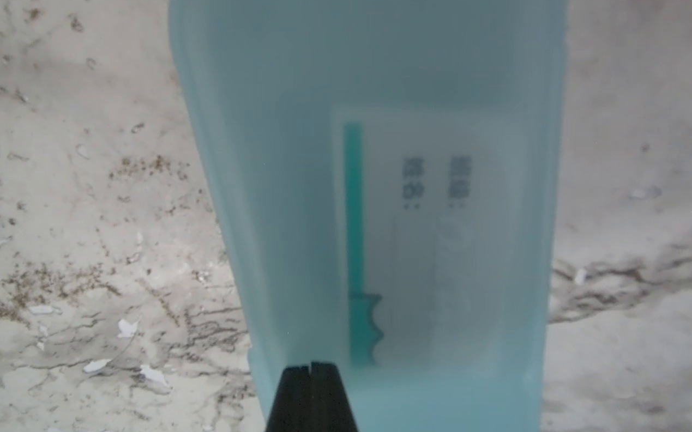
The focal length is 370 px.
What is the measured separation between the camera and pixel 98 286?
0.11m

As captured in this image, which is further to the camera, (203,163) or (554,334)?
(554,334)

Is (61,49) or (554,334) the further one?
(554,334)

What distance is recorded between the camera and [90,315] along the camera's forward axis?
0.11m

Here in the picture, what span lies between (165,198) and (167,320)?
0.04 meters

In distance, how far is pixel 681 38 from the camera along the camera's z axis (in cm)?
8.7

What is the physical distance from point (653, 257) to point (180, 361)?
5.66 inches

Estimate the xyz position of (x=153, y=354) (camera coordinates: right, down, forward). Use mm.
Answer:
(-66, 44, 122)

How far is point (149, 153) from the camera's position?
9.2 cm

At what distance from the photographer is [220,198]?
9.6cm

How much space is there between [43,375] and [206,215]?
0.304 ft

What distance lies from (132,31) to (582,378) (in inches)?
6.31

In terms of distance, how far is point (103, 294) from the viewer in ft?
0.36

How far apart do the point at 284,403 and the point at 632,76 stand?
0.339 feet

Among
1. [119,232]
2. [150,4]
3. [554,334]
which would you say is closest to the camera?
[150,4]

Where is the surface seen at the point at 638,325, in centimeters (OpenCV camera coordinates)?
(8.3, 2.9, 12.1)

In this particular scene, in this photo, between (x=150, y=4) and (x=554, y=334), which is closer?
(x=150, y=4)

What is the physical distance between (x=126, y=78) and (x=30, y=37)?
0.081 ft

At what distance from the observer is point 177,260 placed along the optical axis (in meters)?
0.11

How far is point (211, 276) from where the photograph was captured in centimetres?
10.9

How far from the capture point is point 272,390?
12.0 cm

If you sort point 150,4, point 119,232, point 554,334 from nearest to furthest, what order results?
point 150,4 → point 119,232 → point 554,334

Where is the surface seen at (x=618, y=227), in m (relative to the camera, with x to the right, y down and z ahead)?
(0.070, 0.002, 0.107)
